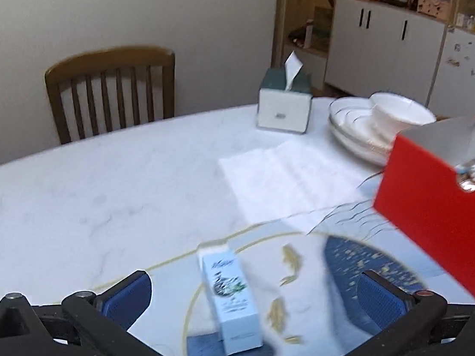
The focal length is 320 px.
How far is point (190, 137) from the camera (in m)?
0.50
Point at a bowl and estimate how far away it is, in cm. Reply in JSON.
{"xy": [390, 121], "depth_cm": 43.1}
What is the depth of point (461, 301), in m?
0.28
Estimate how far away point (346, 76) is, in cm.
240.3
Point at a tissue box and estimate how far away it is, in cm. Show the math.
Location: (283, 109)
Edge pixels: (258, 96), (310, 102)
Size in pixels = √((310 - 258)² + (102 - 96)²) = 52 px
Real size ≈ 8.5 cm
Distance = focal length × real size / size in pixels = 320 × 8.5 / 52 = 52.3 cm
